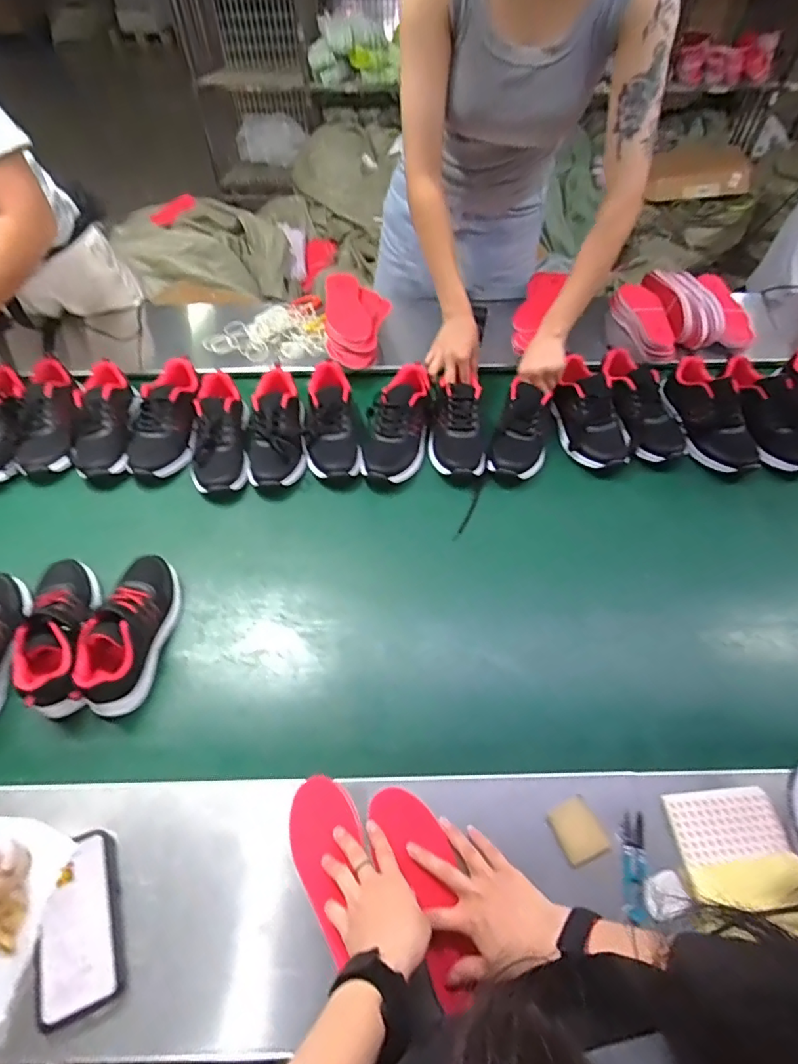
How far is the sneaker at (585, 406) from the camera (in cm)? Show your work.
Edges: (568, 355), (612, 470)
Physical size parallel to the image plane ≈ 22.7 cm
Size in the image = √((612 - 568)² + (470 - 355)²) = 123 px
Focal length ≈ 520 px
Distance = focal length · physical size / size in the image = 520 · 22.7 / 123 = 96.0 cm
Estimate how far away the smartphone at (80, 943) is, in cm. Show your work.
Edges: (81, 835), (81, 1017)
Physical size parallel to the image plane ≈ 19.2 cm
Size in the image = 1017 - 835 = 182 px
Distance = focal length · physical size / size in the image = 520 · 19.2 / 182 = 54.9 cm
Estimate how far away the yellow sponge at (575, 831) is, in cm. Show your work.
Edges: (561, 802), (594, 860)
Physical size parallel to the image plane ≈ 7.6 cm
Size in the image = √((594 - 561)² + (860 - 802)²) = 67 px
Distance = focal length · physical size / size in the image = 520 · 7.6 / 67 = 59.0 cm
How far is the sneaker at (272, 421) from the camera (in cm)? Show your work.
Edges: (269, 370), (279, 489)
Physical size parallel to the image plane ≈ 21.6 cm
Size in the image = √((279 - 269)² + (489 - 370)²) = 119 px
Distance = focal length · physical size / size in the image = 520 · 21.6 / 119 = 94.4 cm
